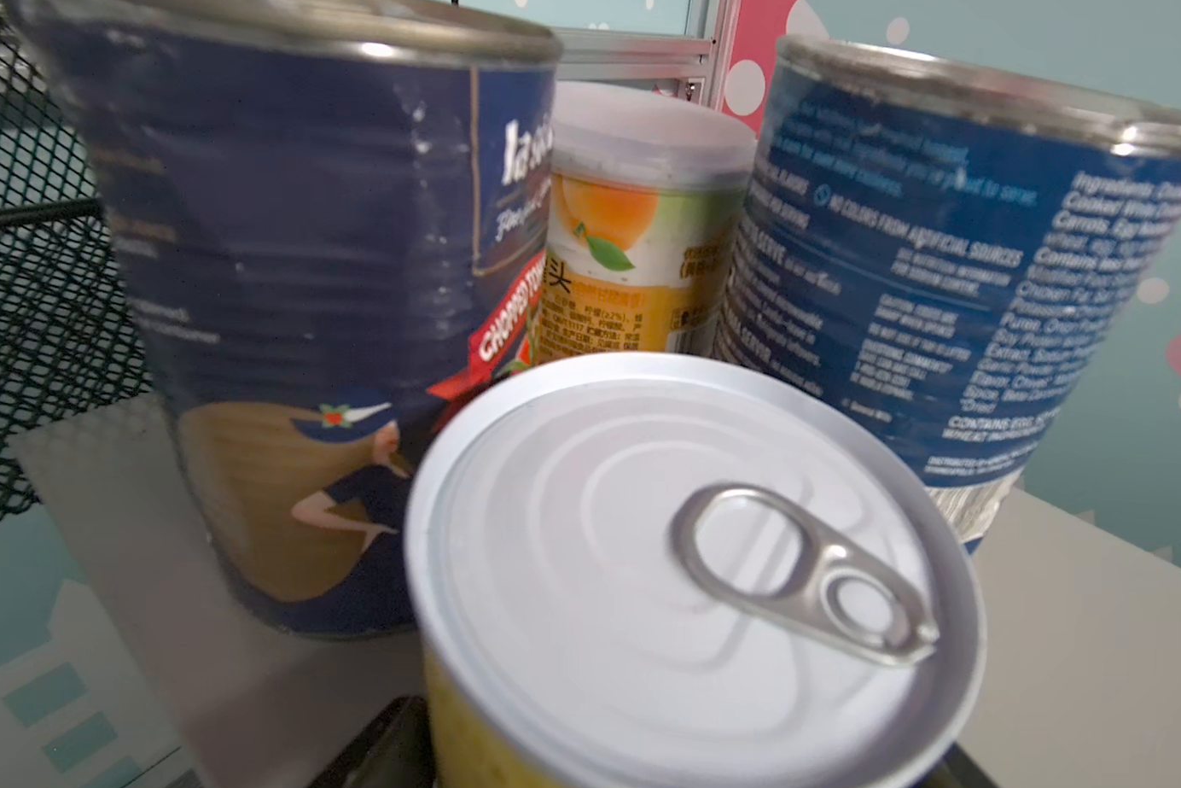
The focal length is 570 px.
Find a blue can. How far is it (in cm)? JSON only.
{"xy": [964, 204], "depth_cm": 9.3}
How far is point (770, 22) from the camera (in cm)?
54.7
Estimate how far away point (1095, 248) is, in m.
0.094
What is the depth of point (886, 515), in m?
0.086
